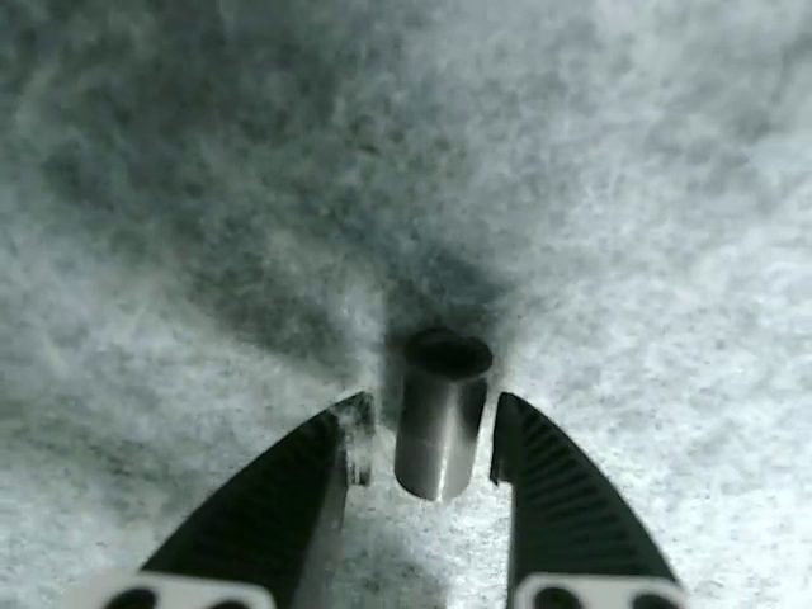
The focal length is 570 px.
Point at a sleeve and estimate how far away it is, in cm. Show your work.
Pixel: (440, 420)
Opposite edges: (426, 499), (452, 331)
Size in the image = √((452 - 426)² + (499 - 331)²) = 170 px
Physical size ≈ 3.5 cm
Distance from the camera = focal length · physical size / size in the image = 570 · 3.5 / 170 = 11.7 cm
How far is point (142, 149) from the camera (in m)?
0.099
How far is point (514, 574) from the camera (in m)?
0.082
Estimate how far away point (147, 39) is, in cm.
8.9
